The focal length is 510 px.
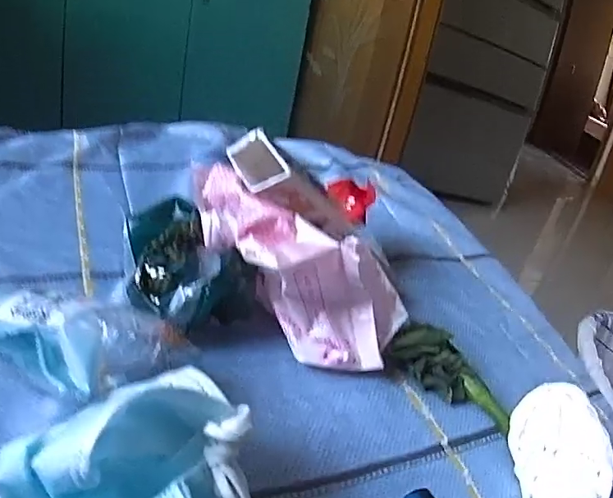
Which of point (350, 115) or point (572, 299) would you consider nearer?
point (350, 115)

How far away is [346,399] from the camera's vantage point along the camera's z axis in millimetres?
245

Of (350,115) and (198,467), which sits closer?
(198,467)

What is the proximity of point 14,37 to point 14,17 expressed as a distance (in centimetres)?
7.2

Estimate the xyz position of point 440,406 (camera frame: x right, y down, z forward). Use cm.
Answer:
(7.6, 8.1, 26.0)

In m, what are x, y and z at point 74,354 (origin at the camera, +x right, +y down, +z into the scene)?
(-0.075, 0.033, 0.150)

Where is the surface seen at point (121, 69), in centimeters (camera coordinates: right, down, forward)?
(-59.6, -64.8, 159.9)

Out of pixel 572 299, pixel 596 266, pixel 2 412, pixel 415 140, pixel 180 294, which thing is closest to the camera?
pixel 2 412

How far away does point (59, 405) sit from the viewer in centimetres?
19.2

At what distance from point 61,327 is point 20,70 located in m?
1.686

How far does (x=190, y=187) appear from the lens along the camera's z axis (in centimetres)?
40.0

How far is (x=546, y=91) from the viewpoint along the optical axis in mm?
4490

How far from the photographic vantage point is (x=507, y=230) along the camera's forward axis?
2117 millimetres

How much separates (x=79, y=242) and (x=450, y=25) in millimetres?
1829

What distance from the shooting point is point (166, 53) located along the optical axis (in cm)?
163.4

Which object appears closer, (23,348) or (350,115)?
(23,348)

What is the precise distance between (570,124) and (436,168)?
3.612 meters

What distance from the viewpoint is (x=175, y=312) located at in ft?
0.755

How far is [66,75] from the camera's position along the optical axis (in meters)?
1.532

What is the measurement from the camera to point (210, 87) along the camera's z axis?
69.21 inches

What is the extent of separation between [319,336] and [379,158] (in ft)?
4.116

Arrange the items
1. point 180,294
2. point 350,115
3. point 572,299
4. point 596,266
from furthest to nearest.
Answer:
point 596,266 → point 572,299 → point 350,115 → point 180,294

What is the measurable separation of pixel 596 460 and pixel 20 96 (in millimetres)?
1821
